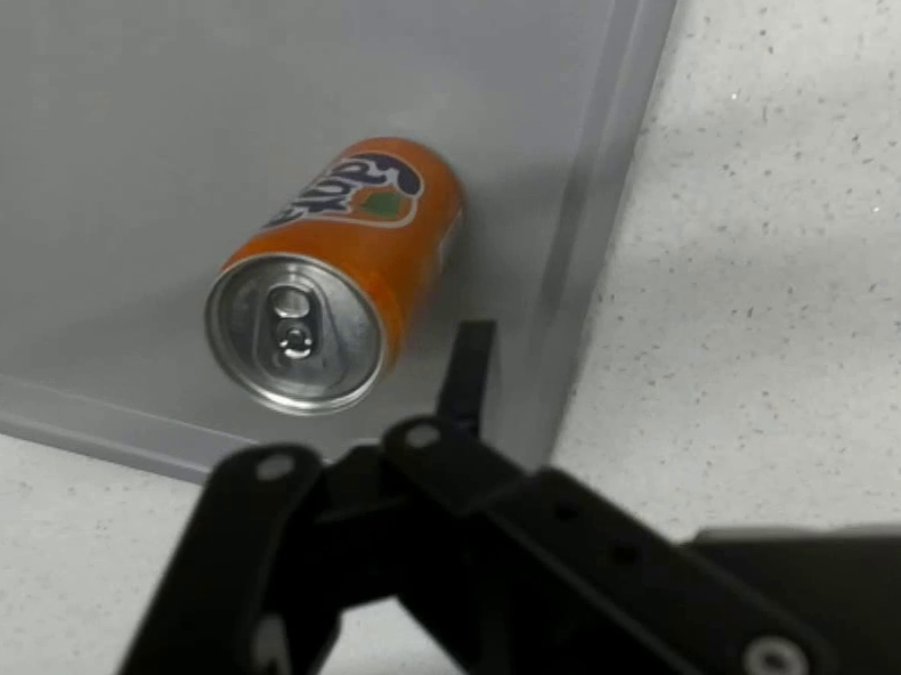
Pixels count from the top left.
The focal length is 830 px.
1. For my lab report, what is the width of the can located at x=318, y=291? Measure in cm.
5.3 cm
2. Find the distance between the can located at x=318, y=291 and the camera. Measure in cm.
23.2 cm
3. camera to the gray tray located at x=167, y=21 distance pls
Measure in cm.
31.0 cm
